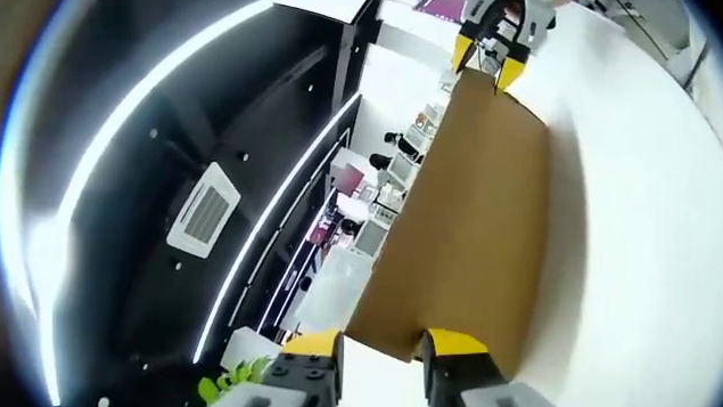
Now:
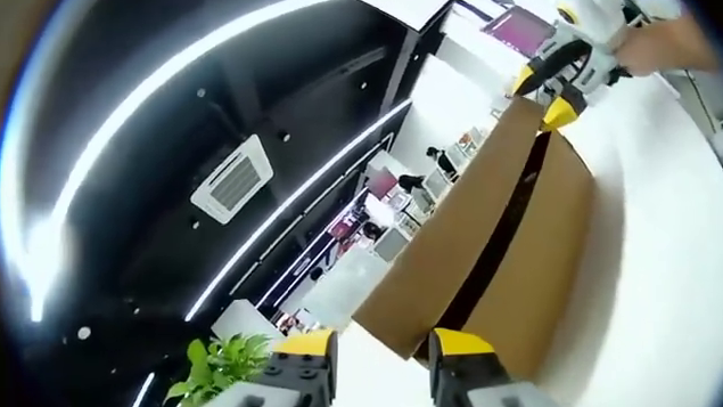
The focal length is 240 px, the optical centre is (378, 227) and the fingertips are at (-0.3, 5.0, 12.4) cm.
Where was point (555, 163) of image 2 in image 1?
[508, 125]
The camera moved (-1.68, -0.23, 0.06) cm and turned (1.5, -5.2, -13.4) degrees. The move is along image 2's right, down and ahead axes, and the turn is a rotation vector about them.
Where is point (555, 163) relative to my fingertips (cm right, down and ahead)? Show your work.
In image 1: (508, 125)
Lens distortion: too large to triangulate
Depth by eye ≈ 19.2 cm
Right of the camera ≈ 18.2 cm
Down from the camera ≈ -6.6 cm
From the fingertips = (right, down, depth) - fingertips = (18.2, -6.6, 19.2) - (-0.3, 5.0, 12.4) = (18.5, -11.6, 6.8) cm
Between the fingers? no
